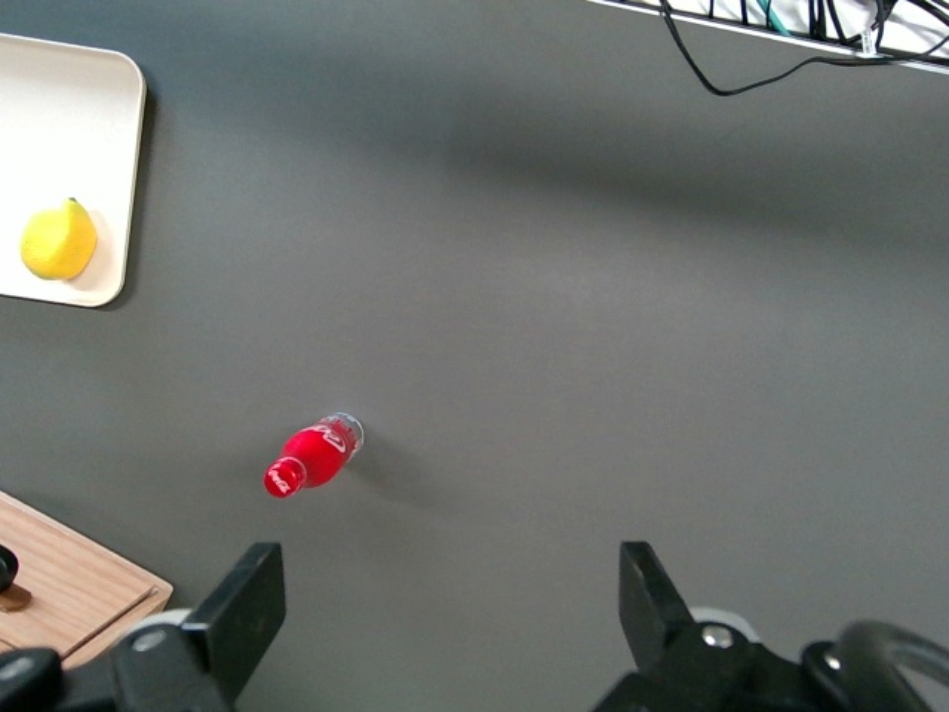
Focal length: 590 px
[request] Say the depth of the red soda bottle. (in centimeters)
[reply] 53.6 cm.
